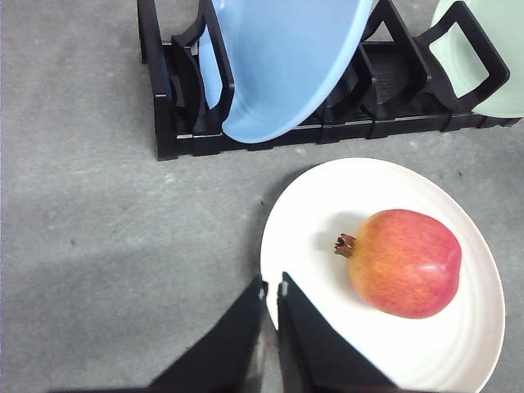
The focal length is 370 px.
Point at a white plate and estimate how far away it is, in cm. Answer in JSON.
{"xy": [448, 351], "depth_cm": 29.3}
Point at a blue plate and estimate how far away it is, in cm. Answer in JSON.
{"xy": [290, 48], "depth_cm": 27.4}
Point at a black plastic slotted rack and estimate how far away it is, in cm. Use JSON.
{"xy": [394, 71], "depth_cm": 42.4}
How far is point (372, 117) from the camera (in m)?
0.36
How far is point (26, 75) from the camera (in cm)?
32.0
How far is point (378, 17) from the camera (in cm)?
37.5
